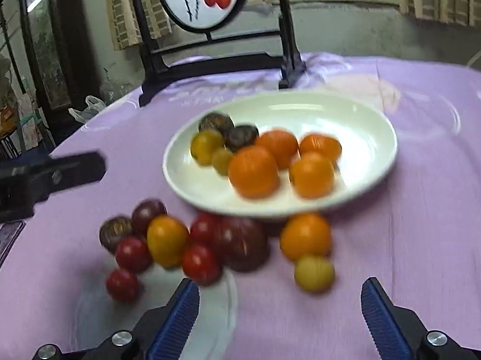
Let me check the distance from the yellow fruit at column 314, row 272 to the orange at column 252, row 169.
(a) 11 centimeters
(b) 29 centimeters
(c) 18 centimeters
a
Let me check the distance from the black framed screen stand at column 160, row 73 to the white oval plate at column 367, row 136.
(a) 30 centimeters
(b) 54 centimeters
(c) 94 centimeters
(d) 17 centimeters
b
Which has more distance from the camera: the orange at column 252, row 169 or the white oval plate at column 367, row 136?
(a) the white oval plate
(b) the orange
a
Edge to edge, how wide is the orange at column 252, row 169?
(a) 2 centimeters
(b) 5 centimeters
b
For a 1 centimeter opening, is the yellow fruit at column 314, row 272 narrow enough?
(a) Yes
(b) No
b
